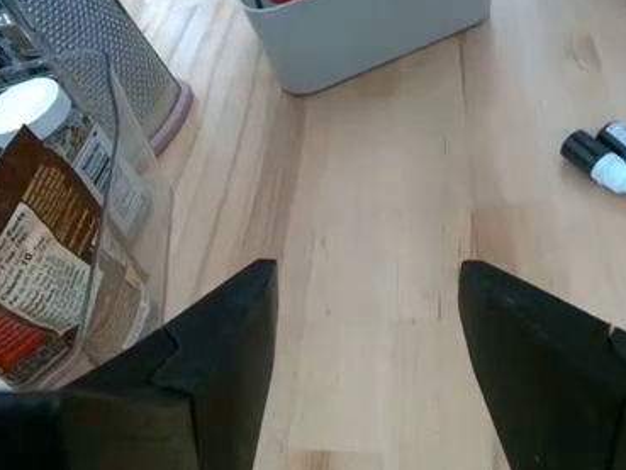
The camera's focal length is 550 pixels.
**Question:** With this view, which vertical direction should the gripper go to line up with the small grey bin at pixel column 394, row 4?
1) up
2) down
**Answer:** 1

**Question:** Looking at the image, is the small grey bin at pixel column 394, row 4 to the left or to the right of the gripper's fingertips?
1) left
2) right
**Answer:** 2

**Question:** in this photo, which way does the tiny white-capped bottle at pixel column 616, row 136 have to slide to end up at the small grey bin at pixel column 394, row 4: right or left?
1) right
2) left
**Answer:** 2

